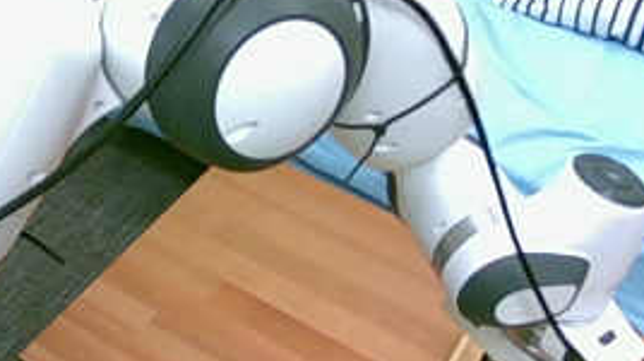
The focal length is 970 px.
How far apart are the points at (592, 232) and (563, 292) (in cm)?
5.3
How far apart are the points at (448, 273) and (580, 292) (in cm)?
10.7
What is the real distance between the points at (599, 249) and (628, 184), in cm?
5.7
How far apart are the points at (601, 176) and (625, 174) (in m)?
0.027
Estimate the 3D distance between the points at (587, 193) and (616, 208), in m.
0.024
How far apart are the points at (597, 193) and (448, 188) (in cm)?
11.8
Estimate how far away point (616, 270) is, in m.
0.809
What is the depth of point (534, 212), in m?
0.779
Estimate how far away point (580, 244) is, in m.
0.777
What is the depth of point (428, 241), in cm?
82.1
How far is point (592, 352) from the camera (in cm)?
84.4
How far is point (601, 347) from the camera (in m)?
0.849
